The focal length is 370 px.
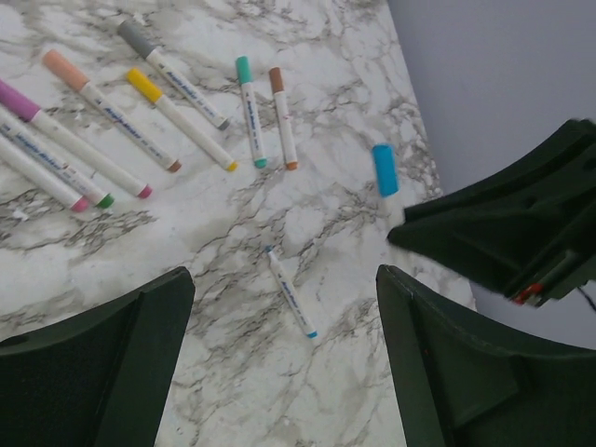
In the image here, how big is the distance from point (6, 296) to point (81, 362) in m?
0.214

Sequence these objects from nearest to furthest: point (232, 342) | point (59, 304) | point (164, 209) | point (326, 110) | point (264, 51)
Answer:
point (59, 304) < point (164, 209) < point (232, 342) < point (264, 51) < point (326, 110)

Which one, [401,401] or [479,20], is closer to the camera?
[401,401]

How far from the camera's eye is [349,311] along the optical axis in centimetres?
45.2

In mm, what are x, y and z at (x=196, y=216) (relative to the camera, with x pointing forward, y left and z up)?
(332, 95, 11)

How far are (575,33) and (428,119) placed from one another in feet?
0.813

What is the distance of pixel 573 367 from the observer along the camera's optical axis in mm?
45

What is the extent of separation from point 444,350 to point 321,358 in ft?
1.126

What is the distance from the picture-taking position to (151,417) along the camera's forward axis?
0.107 meters

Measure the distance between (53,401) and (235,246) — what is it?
29.2 cm

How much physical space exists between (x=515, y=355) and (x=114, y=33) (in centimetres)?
36.9

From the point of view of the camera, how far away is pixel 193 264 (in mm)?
322

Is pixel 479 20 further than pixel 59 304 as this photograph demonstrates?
Yes

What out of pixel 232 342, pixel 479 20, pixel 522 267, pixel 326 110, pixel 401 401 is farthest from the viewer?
pixel 479 20

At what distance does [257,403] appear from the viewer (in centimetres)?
34.0

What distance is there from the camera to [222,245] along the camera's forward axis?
346 millimetres

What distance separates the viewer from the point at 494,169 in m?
0.659

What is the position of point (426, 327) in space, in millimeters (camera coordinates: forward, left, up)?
(94, -32, -25)

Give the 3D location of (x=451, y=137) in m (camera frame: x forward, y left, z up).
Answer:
(0.695, -0.286, 0.174)

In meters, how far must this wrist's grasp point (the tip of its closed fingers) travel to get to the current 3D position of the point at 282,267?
0.230

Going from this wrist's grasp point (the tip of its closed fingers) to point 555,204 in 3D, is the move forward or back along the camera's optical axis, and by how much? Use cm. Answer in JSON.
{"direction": "forward", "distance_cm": 4.0}

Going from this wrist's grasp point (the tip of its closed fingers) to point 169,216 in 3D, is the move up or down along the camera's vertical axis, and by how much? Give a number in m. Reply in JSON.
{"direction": "up", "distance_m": 0.029}

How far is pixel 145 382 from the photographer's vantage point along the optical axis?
10.3 cm

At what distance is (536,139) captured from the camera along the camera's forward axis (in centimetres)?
60.5

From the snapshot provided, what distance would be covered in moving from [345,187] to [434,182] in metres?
0.269

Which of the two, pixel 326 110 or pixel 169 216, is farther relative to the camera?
pixel 326 110

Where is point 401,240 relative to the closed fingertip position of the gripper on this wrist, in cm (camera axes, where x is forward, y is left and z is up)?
(8.5, -7.2, 1.1)
